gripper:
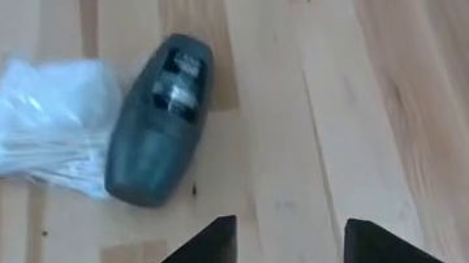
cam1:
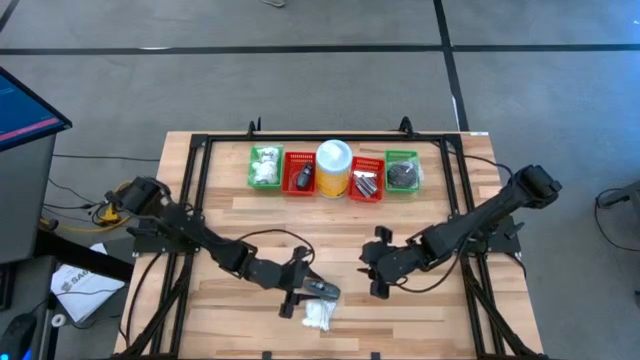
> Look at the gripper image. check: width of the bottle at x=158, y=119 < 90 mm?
yes
